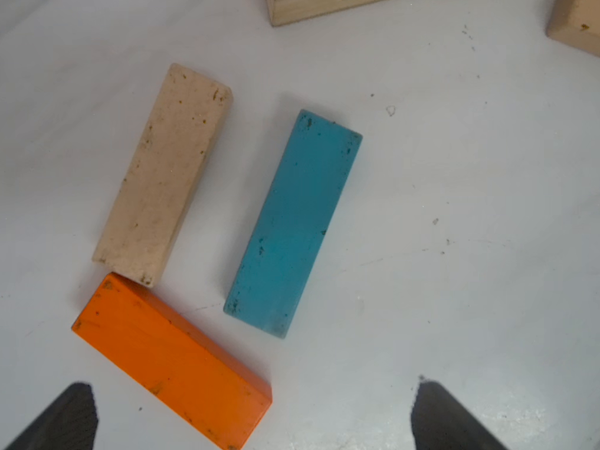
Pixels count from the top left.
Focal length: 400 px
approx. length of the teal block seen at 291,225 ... 89mm
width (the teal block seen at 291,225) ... 29mm
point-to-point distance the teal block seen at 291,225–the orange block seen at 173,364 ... 76mm
